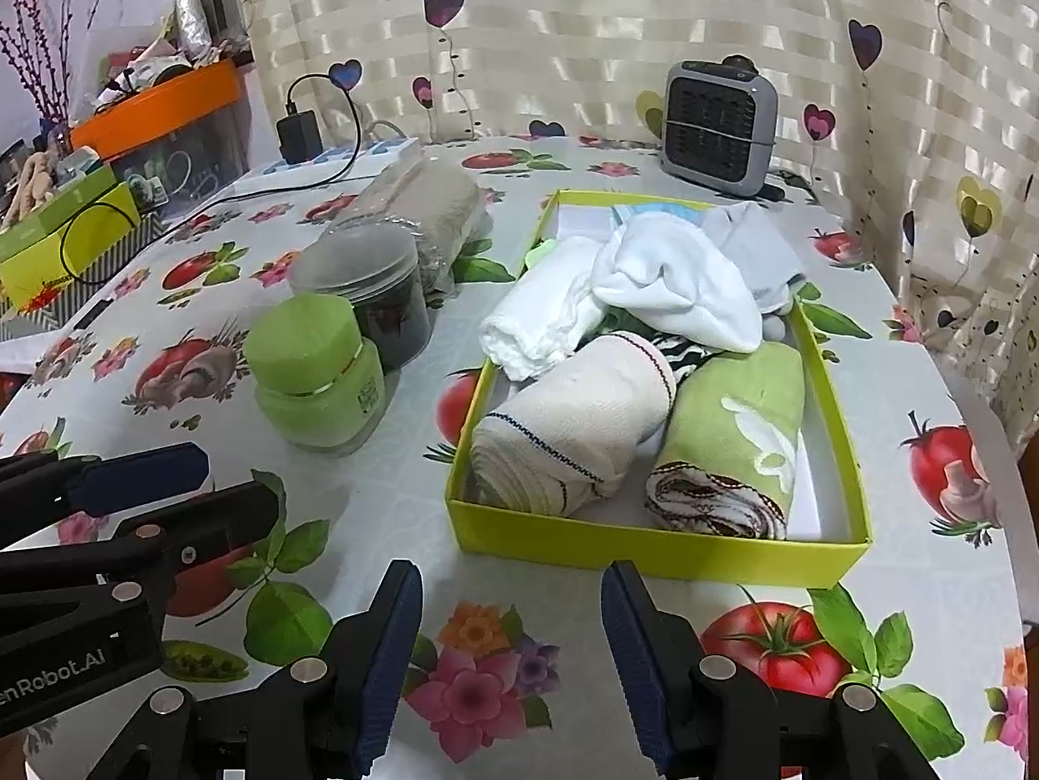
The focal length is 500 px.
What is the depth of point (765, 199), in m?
0.41
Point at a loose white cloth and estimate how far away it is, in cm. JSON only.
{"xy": [672, 289], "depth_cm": 17.6}
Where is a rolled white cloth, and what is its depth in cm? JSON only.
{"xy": [539, 317], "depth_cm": 19.6}
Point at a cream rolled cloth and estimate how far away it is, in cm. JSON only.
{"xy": [575, 425], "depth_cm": 16.1}
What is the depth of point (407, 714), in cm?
14.6
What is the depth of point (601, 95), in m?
0.49
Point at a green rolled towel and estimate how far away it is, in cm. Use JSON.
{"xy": [744, 433], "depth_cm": 16.4}
